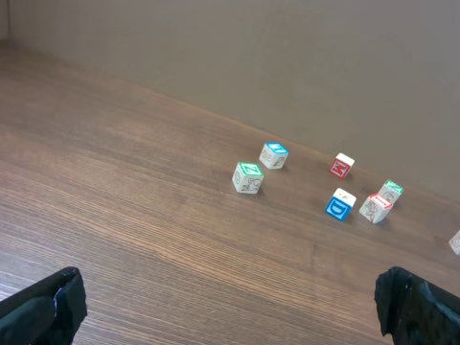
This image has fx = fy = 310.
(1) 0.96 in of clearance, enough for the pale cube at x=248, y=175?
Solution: No
